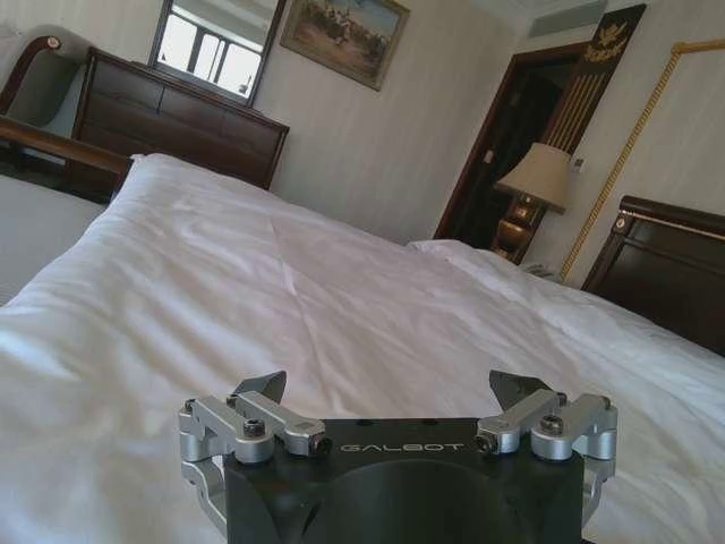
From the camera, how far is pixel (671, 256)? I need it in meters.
2.014 m
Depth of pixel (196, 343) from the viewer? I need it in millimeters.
439 mm
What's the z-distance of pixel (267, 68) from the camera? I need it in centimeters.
315.4 cm
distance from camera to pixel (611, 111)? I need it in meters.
2.569 m
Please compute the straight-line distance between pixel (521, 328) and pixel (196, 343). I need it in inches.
31.4 in
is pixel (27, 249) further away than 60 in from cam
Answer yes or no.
no
